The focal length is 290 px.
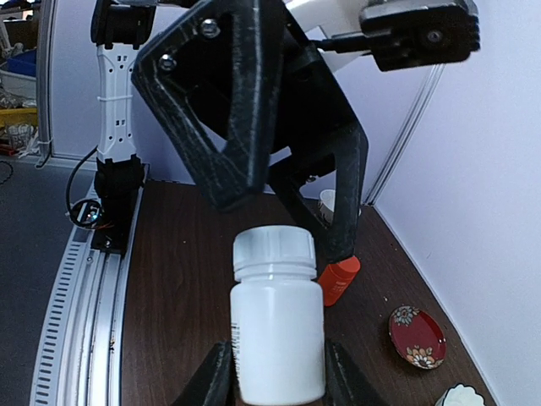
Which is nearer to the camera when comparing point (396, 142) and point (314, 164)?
point (314, 164)

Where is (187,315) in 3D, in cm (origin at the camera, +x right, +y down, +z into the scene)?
(-14.0, 18.3, 42.2)

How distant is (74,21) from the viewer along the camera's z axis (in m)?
0.438

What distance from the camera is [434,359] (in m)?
0.460

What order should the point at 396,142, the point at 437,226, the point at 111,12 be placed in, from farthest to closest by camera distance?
the point at 396,142 > the point at 437,226 > the point at 111,12

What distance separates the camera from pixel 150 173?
2.374 feet

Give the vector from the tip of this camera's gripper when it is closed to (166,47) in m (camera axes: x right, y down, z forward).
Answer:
(-0.043, -0.113, 0.001)

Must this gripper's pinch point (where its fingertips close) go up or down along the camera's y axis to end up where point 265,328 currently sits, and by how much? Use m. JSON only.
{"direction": "up", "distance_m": 0.017}

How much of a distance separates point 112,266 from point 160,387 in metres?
0.228

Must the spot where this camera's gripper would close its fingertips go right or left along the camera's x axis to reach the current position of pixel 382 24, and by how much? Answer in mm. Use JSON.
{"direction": "right", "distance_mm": 44}

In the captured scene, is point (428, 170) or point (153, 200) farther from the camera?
point (428, 170)

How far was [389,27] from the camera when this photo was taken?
0.331 feet

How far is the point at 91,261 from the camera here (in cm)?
42.3

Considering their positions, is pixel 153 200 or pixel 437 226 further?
pixel 437 226

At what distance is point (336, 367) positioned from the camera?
0.072 m

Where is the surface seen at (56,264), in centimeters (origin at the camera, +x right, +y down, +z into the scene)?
(-37.8, 10.9, 38.8)

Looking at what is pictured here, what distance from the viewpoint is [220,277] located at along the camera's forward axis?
0.507m

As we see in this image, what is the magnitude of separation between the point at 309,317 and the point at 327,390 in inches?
1.08

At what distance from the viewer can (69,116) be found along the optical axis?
563 millimetres

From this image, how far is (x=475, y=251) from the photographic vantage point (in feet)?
1.897

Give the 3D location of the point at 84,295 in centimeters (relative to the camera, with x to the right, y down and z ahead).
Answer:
(-30.4, 15.1, 37.1)

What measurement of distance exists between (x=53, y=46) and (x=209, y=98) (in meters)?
0.651

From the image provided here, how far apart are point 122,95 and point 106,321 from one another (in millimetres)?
353

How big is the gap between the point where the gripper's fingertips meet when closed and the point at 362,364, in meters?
0.441

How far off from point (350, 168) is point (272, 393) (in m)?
0.111

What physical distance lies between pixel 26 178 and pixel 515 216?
1136 mm

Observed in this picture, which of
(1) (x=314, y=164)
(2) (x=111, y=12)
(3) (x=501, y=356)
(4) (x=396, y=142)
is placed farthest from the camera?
(4) (x=396, y=142)
